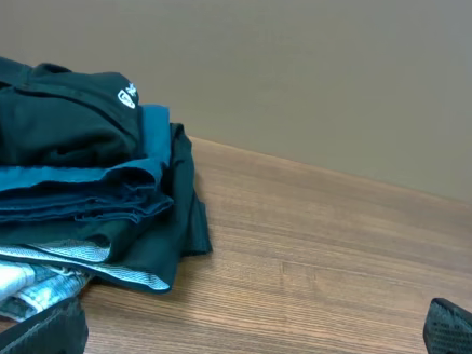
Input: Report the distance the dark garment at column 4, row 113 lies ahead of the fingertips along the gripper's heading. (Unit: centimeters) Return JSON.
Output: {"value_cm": 20.7}
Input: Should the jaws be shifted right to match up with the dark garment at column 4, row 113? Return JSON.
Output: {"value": false}
